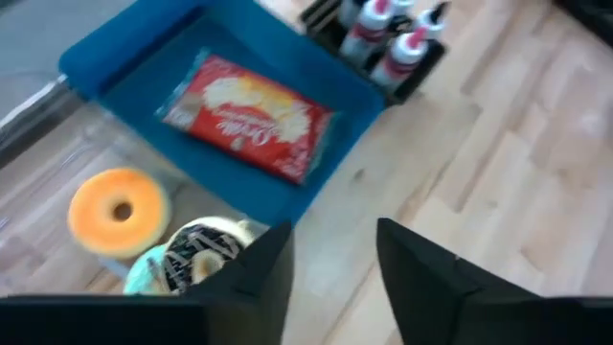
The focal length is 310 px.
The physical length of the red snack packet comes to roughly 166 mm.
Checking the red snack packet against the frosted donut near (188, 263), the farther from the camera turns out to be the red snack packet.
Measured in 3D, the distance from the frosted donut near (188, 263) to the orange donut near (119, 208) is 101 mm.
